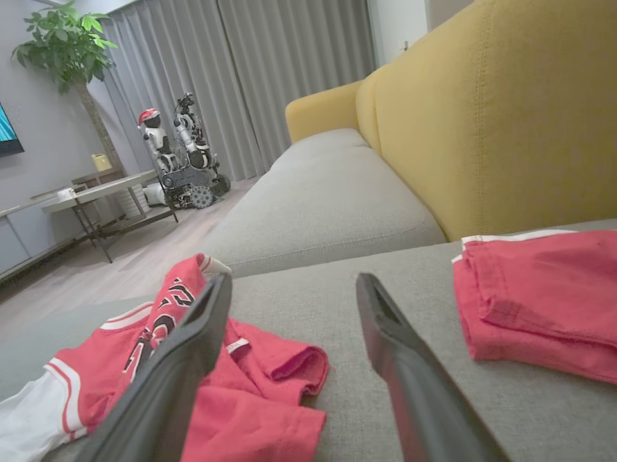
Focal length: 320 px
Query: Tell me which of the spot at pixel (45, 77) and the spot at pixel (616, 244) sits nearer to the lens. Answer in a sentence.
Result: In the comparison between the spot at pixel (45, 77) and the spot at pixel (616, 244), the closer to the camera is the spot at pixel (616, 244).
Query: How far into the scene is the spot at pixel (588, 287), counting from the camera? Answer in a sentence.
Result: The camera depth at the spot at pixel (588, 287) is 8.9 in.
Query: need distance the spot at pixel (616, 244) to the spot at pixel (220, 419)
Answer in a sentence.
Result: The segment joining the spot at pixel (616, 244) and the spot at pixel (220, 419) has a length of 12.8 in.
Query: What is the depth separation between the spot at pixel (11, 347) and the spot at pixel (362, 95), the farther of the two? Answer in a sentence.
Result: Depth-wise, the spot at pixel (362, 95) exceeds the spot at pixel (11, 347) by 58.8 in.
